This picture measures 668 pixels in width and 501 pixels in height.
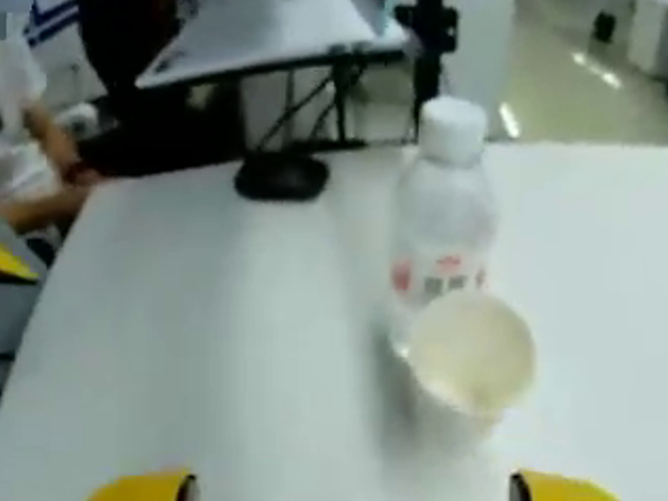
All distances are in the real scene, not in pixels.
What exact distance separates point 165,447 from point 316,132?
1734mm

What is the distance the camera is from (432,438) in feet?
0.830

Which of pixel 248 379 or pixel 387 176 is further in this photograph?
pixel 387 176

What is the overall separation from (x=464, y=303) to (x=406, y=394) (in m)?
0.085

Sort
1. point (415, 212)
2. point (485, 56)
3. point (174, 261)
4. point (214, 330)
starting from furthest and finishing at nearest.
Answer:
point (485, 56)
point (174, 261)
point (214, 330)
point (415, 212)

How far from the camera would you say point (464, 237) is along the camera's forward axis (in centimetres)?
22.0

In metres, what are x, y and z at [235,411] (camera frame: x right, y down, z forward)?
(-0.066, 0.106, 0.280)

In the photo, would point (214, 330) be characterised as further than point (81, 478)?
Yes

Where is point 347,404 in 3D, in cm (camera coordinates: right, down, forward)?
(0.9, 10.1, 28.0)

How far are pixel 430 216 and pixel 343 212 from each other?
218 mm

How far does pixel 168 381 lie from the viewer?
298 millimetres

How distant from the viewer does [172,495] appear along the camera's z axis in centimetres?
8.7

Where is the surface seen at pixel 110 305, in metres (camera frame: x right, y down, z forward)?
(-0.196, 0.046, 0.357)

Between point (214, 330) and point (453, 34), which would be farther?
point (453, 34)

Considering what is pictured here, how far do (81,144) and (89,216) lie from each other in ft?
2.524

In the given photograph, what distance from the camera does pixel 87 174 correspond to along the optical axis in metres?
0.937

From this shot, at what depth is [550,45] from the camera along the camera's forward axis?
3478 mm

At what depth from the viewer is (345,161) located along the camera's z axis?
500 mm

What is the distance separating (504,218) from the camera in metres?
0.416

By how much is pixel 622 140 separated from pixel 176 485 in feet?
8.998

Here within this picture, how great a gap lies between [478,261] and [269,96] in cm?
176.3

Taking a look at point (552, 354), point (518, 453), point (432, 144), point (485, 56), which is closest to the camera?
point (432, 144)

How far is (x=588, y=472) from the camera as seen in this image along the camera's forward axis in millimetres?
225
